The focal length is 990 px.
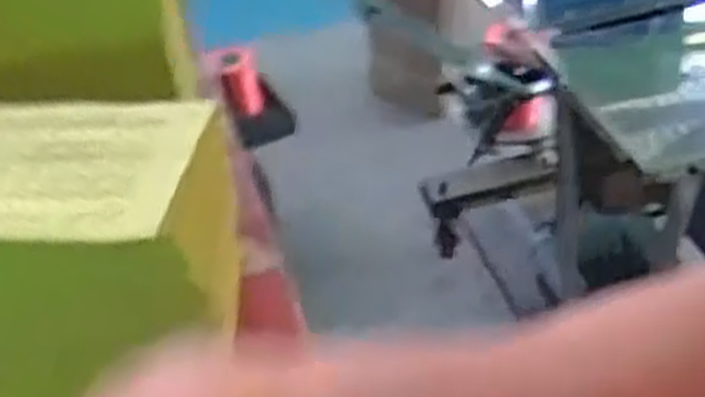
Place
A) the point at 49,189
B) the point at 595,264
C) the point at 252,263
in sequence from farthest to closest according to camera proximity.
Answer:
the point at 595,264
the point at 252,263
the point at 49,189

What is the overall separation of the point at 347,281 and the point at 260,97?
39.9 centimetres

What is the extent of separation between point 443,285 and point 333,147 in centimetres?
36.2

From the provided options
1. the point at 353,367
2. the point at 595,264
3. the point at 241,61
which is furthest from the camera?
the point at 241,61

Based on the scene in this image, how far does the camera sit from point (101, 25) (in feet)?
2.301

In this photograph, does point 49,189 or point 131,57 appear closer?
point 49,189

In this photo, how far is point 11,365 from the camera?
54.5 centimetres

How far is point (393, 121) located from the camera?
2116 millimetres

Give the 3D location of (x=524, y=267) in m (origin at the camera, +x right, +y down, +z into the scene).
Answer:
(0.251, 0.100, 1.451)

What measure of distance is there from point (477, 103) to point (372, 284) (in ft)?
1.800

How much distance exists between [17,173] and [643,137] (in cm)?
132.7

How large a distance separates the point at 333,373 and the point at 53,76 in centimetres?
52.9

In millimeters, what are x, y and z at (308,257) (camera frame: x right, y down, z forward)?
(-82, 111, 1855)

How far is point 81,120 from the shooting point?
0.559 metres

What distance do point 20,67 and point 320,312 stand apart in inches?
47.49

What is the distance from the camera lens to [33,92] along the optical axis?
0.733 metres

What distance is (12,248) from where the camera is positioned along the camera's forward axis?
0.484 m

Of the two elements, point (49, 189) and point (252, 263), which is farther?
point (252, 263)

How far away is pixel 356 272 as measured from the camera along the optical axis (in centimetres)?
189.5

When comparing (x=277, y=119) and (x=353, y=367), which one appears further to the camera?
(x=277, y=119)

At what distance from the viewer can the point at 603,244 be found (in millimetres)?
1418

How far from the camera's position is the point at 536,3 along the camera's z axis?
138.1 centimetres

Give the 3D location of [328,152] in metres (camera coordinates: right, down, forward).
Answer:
(-0.049, -0.095, 2.038)
